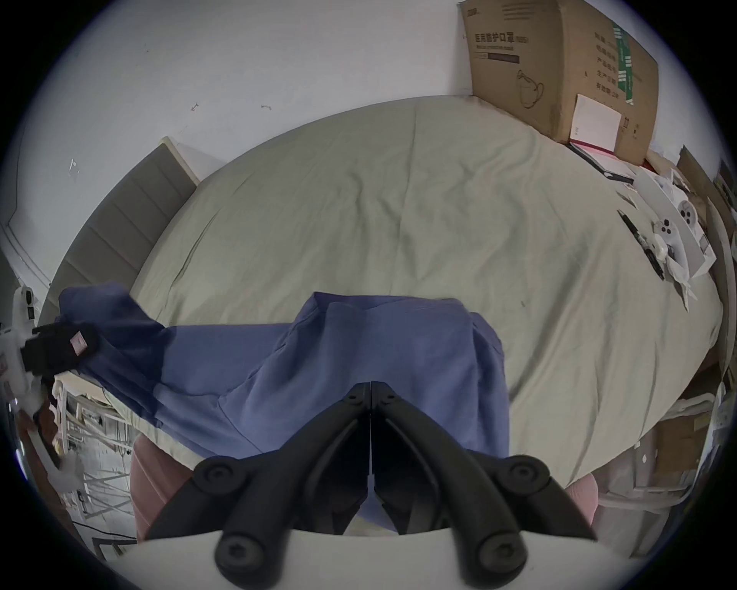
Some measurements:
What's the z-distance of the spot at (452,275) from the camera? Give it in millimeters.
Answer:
~206mm
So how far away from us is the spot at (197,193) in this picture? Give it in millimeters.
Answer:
~730mm
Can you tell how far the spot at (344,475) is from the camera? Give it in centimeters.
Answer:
~6.1cm
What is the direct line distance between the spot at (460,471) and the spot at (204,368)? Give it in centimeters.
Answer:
~29.3cm
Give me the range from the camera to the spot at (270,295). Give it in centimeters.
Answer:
~25.3cm
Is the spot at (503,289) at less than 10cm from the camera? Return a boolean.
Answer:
false
